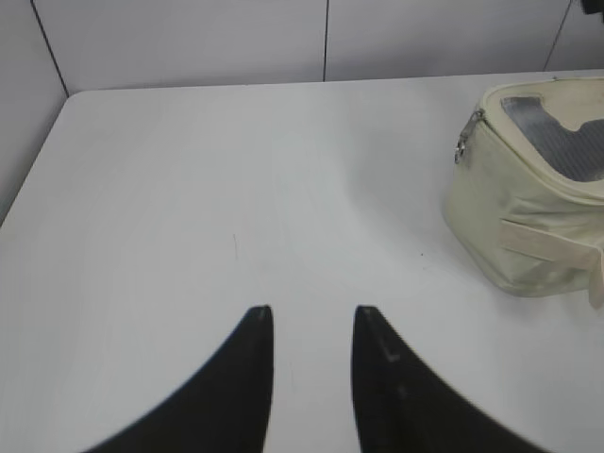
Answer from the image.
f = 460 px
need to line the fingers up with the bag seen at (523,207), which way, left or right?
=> right
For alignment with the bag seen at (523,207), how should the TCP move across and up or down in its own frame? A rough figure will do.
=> right 7 in; down 2 in
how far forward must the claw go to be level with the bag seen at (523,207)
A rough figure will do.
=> approx. 10 in
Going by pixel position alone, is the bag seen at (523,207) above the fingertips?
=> yes
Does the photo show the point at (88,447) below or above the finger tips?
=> below
